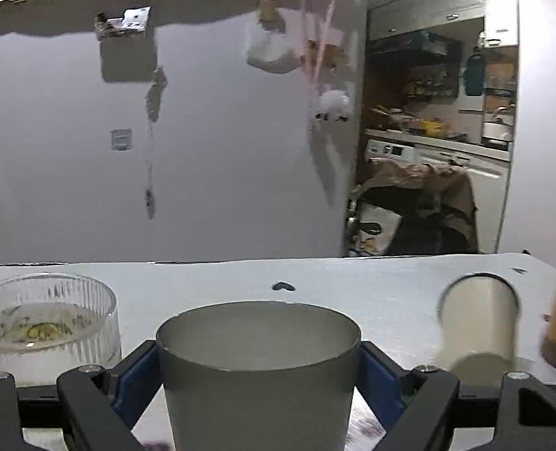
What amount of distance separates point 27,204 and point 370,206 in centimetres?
97.7

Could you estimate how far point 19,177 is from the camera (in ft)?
3.176

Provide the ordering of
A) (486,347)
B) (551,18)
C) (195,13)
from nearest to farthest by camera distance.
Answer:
(486,347)
(195,13)
(551,18)

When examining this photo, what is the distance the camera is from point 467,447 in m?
0.232

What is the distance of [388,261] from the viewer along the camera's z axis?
0.608 meters

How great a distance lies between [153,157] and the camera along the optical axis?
1.062 m

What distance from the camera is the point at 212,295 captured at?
0.456m

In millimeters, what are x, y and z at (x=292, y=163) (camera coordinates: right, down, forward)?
(39, -171, 1160)

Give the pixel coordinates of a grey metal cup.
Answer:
(258, 381)

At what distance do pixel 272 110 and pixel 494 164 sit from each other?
1.363 m

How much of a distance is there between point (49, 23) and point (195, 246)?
73.6 cm

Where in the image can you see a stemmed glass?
[37, 327]

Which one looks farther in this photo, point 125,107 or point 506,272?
point 125,107

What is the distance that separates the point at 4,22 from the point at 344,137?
100.1cm

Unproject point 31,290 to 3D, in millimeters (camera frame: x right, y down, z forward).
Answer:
(-117, 29, 175)

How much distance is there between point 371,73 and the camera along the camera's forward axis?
3250 mm

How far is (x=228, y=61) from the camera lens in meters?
1.042

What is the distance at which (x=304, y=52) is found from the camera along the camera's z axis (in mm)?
1076

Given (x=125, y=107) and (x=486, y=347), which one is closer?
(x=486, y=347)
